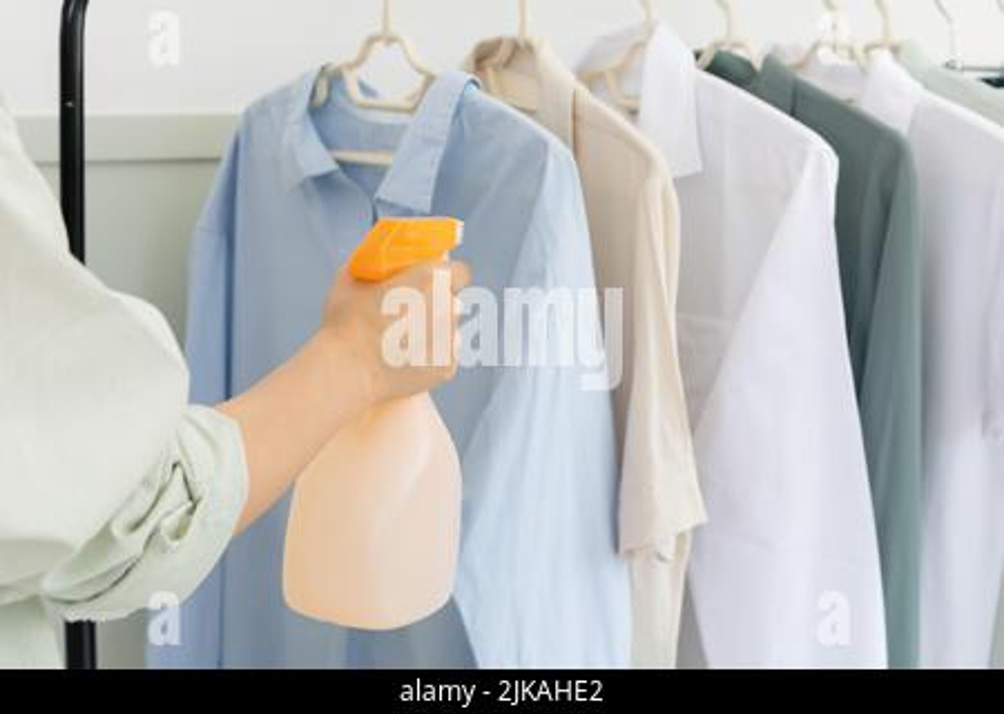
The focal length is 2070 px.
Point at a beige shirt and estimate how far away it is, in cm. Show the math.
Pixel: (645, 326)
Endpoints: (543, 45), (672, 666)
Size in the image = √((672 − 543)² + (666 − 45)²) = 634 px
Real size ≈ 47.6 cm
Depth = focal length × real size / size in the image = 2070 × 47.6 / 634 = 155.4 cm
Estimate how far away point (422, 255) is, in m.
1.309
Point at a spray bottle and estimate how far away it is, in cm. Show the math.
Pixel: (382, 483)
Endpoints: (360, 625), (418, 219)
Size in the image = √((418 − 360)² + (625 − 219)²) = 410 px
Real size ≈ 26.7 cm
Depth = focal length × real size / size in the image = 2070 × 26.7 / 410 = 134.8 cm
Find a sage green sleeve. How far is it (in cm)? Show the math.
Pixel: (161, 527)
Endpoints: (74, 619), (239, 431)
Size in the image = √((239 − 74)² + (619 − 431)²) = 250 px
Real size ≈ 14.4 cm
Depth = focal length × real size / size in the image = 2070 × 14.4 / 250 = 119.2 cm
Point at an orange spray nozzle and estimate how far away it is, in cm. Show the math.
Pixel: (404, 246)
Endpoints: (349, 266), (462, 226)
Size in the image = √((462 − 349)² + (266 − 226)²) = 120 px
Real size ≈ 7.6 cm
Depth = focal length × real size / size in the image = 2070 × 7.6 / 120 = 131.1 cm
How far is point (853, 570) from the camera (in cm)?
159.8
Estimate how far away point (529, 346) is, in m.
1.500
